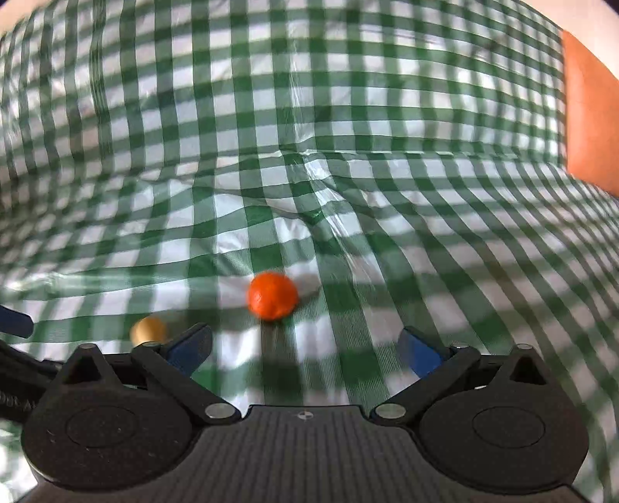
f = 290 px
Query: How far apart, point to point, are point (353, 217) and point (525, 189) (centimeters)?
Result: 35.3 cm
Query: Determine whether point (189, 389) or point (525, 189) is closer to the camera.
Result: point (189, 389)
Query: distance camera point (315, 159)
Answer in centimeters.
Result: 37.6 cm
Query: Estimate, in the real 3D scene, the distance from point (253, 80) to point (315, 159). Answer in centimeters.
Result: 16.2 cm
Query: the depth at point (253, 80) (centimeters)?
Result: 37.1 cm
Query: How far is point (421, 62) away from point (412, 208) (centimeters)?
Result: 28.5 cm
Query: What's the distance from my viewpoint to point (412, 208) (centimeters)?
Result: 32.8 cm
